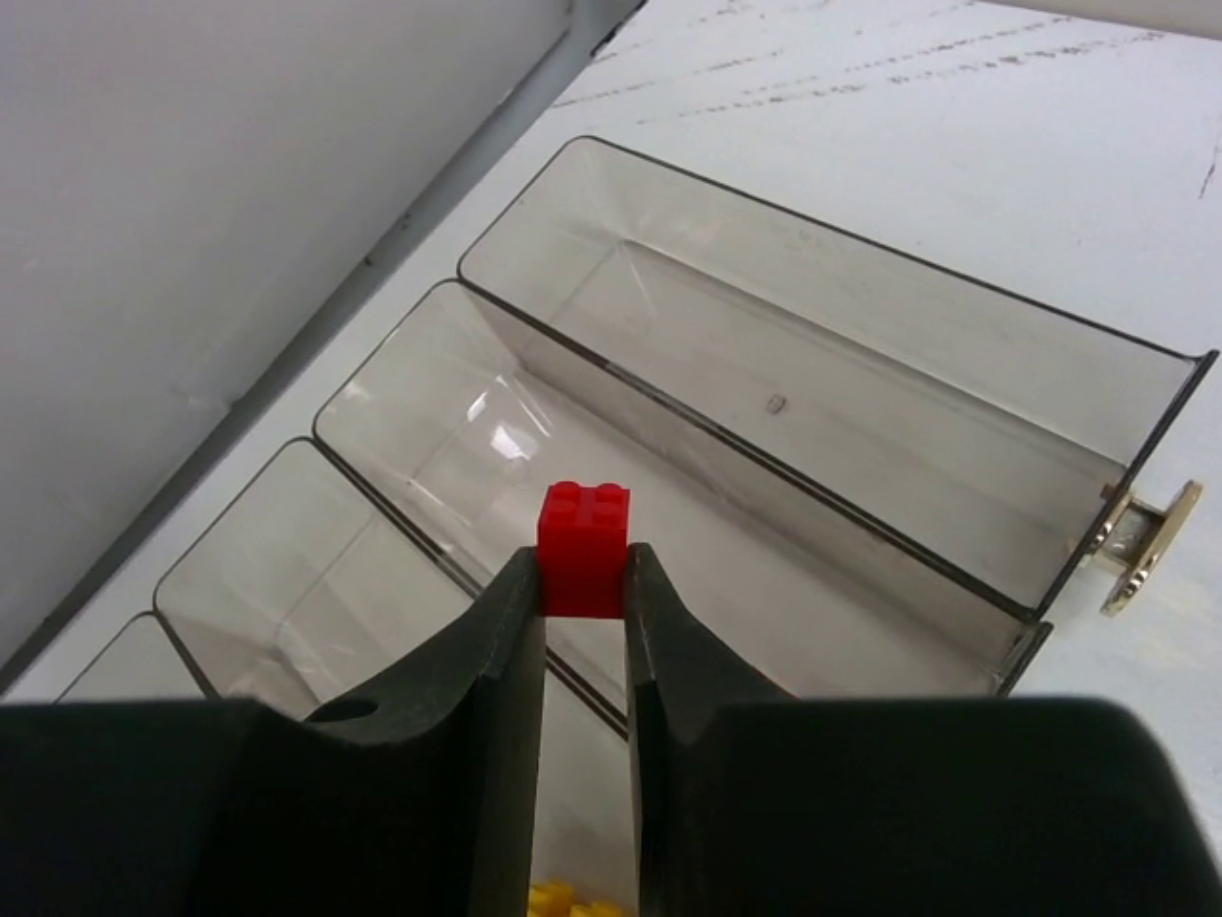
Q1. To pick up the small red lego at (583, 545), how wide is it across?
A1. Around 1.6 cm

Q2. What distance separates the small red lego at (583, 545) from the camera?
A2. Around 13.5 cm

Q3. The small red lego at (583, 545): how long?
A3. Around 2.5 cm

